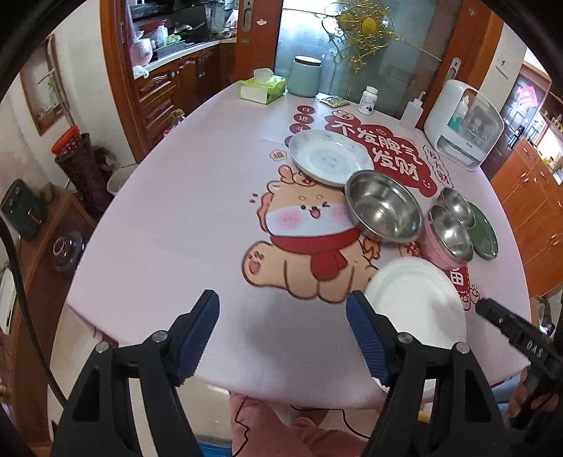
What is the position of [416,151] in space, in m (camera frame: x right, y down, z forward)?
(0.426, -0.273, 0.540)

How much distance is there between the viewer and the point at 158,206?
324 millimetres

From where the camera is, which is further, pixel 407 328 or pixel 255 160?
pixel 255 160

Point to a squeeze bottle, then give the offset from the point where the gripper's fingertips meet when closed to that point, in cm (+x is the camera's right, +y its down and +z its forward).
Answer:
(411, 112), offset (46.4, -47.9, 43.2)

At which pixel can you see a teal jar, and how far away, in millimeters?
(304, 75), 547 millimeters

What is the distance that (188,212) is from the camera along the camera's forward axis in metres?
0.324

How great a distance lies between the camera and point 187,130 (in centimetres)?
44.7

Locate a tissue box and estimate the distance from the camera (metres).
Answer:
(262, 88), 0.509 metres

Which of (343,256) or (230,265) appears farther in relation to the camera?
(343,256)

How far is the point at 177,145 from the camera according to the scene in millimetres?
414

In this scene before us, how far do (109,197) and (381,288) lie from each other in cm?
148.4

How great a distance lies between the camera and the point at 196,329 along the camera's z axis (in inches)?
3.27

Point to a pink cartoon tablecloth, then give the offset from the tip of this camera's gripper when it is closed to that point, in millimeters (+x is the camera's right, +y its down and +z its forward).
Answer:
[176, 211], offset (-169, -80, 192)

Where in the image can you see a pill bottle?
[369,100]

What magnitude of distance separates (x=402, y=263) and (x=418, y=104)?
2.063 ft

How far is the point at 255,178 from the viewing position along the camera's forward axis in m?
0.377

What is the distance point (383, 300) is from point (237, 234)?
235mm

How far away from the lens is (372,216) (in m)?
0.362

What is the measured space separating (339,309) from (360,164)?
0.309 meters

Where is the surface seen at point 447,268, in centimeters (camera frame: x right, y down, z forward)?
(28.5, 5.1, 28.6)

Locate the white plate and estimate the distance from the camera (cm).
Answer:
(415, 302), 28.5 cm

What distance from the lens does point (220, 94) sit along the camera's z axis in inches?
22.72

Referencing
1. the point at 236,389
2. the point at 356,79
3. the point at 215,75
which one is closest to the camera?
the point at 236,389
